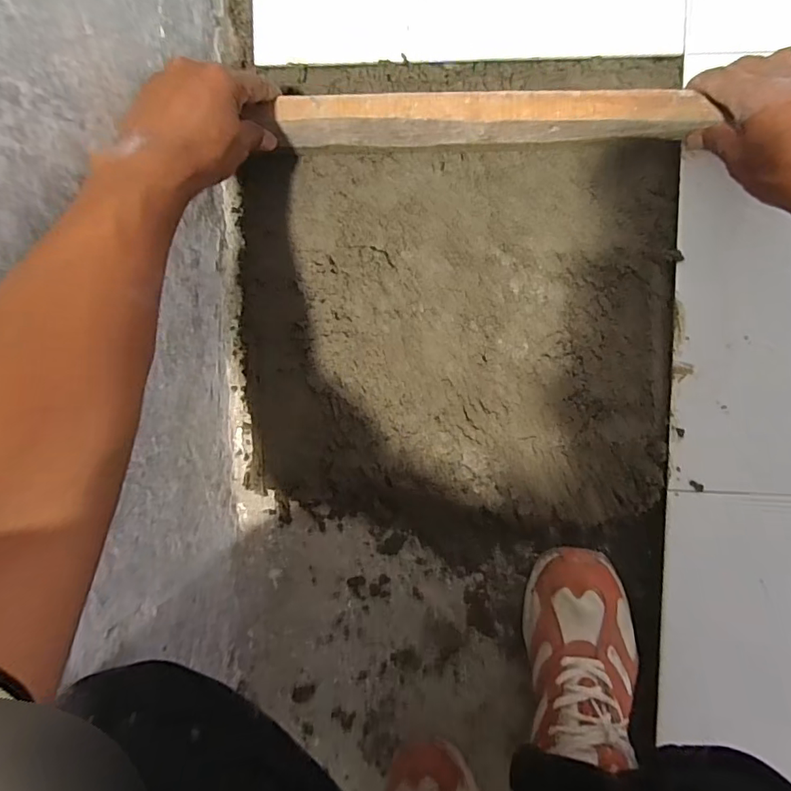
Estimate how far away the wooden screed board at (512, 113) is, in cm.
42.5
